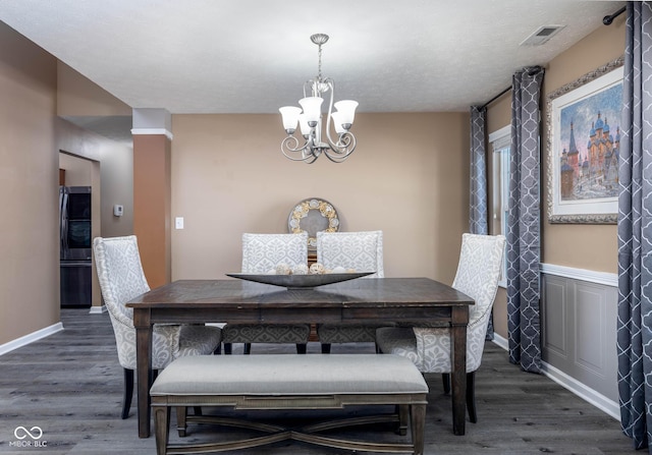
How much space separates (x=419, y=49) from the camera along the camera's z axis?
112 inches

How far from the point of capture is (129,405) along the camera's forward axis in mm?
2436

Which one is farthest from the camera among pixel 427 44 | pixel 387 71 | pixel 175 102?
pixel 175 102

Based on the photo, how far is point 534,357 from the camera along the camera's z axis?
3176 mm

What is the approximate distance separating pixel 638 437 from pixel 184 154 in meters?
4.36

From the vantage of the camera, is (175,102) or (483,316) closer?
(483,316)

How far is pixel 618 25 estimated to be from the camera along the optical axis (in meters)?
2.44

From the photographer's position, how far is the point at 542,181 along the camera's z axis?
3260 mm

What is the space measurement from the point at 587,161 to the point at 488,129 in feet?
5.39

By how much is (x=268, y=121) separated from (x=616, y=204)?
330cm

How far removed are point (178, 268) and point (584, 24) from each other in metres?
4.12

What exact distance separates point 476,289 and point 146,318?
6.03 ft

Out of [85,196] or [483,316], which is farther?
[85,196]

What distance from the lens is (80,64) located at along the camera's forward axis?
3086 millimetres

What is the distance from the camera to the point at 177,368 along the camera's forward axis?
1922mm

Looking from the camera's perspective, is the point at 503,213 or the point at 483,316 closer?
the point at 483,316

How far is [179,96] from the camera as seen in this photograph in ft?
12.7

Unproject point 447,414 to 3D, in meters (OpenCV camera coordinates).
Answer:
(0.73, 1.12, 2.49)

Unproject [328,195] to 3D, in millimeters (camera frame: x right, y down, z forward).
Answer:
(28, -343, 4539)

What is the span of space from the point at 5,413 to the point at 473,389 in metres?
2.75

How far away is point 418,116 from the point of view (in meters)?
4.55

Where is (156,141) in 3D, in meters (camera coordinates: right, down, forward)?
(-1.75, -0.88, 4.30)

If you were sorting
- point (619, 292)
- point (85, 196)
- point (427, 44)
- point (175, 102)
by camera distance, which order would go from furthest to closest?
point (85, 196)
point (175, 102)
point (427, 44)
point (619, 292)
